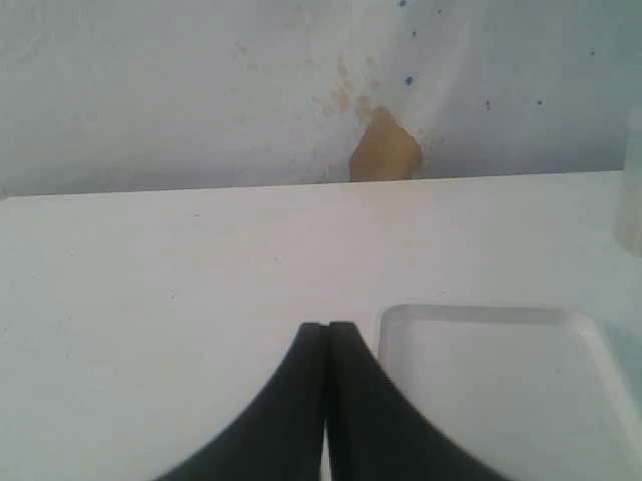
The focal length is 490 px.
Input: Sideways, where's the tray at (482, 319) compared to the fingertips? In cm, please. Tell me briefly.
Output: Looks like 13.5 cm to the right.
Input: In the direction the gripper is pointing, how far off is the tray at (482, 319)? In cm, please. Tell me briefly.
Output: Approximately 25.9 cm.
